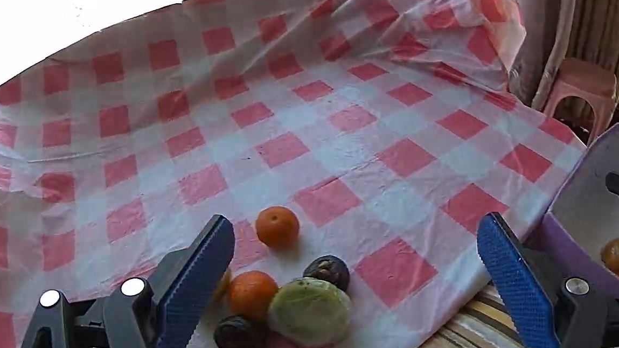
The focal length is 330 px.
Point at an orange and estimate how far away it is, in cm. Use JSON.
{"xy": [276, 225], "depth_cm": 28.6}
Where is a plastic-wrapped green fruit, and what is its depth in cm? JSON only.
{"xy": [308, 310], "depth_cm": 21.0}
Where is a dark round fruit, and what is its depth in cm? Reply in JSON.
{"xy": [329, 269], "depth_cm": 25.6}
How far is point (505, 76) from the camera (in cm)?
49.7
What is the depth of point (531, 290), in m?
0.070
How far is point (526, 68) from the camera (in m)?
1.188
